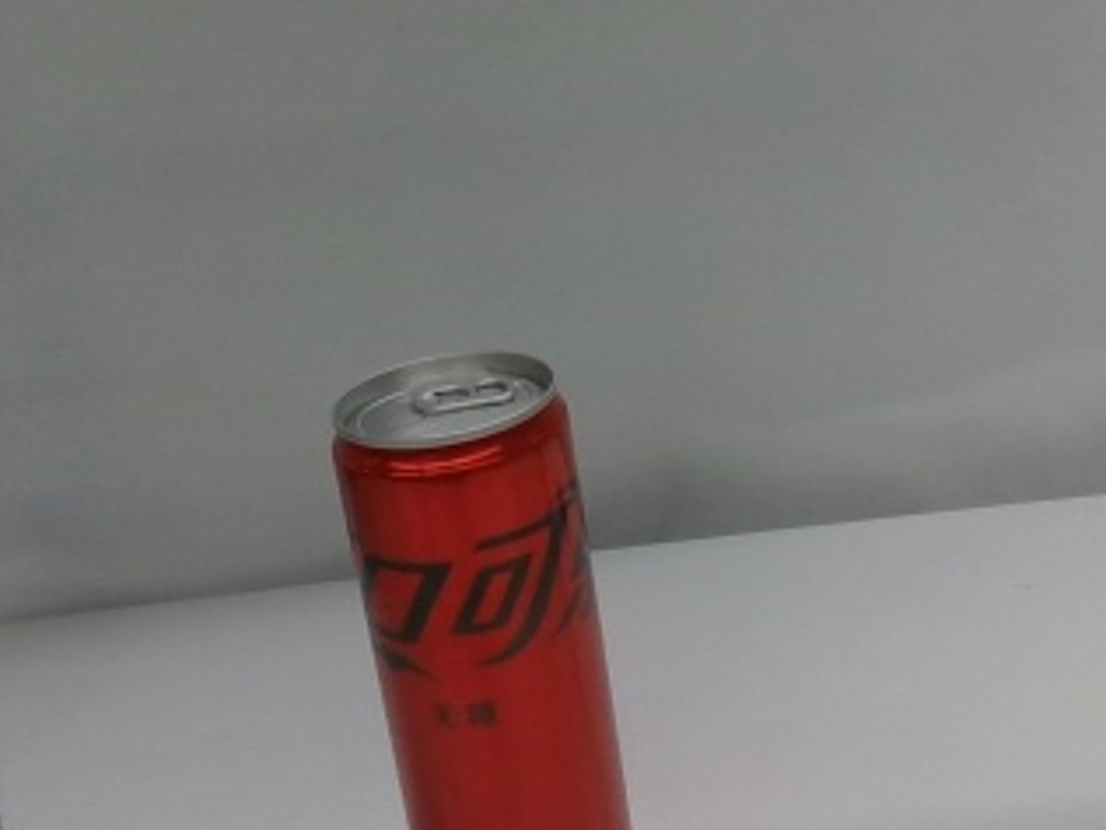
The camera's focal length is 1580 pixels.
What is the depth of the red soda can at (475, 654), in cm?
37.3
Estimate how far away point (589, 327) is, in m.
0.61
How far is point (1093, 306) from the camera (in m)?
0.62
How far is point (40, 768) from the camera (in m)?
0.52
